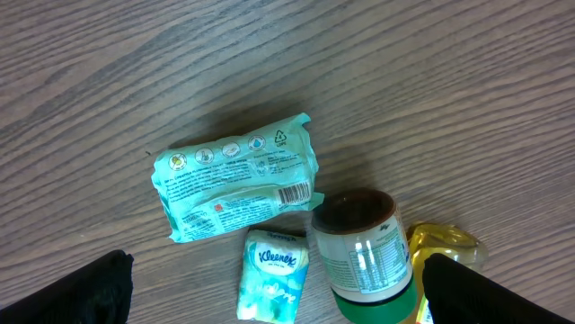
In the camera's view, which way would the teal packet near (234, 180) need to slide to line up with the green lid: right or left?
Right.

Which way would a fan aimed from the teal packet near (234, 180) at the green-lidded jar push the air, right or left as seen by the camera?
Right.

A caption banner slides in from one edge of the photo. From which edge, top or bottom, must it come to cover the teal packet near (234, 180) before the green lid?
Top.

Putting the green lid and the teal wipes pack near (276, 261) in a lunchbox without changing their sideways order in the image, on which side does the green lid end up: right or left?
Right.

